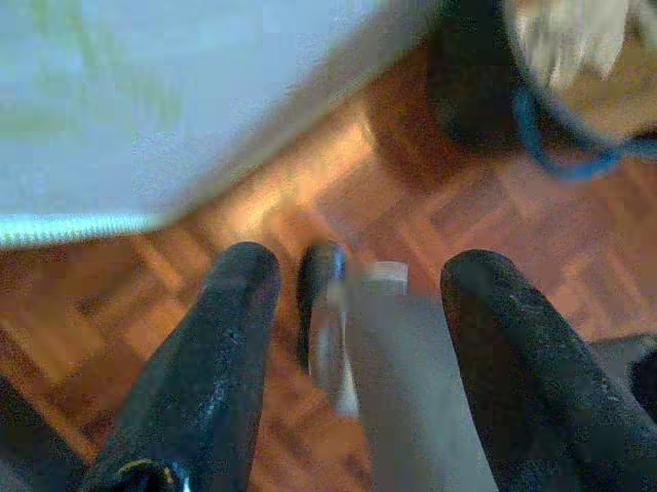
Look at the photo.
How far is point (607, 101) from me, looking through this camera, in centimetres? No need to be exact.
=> I'd estimate 45 cm.
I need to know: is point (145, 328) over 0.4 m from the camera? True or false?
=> true
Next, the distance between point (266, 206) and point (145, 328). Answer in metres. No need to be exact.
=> That's roughly 0.26 m.
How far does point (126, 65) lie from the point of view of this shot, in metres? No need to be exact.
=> 0.19 m.
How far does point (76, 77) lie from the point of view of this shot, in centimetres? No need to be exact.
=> Maybe 18 cm.
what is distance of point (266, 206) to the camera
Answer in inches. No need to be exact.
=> The depth is 24 in.
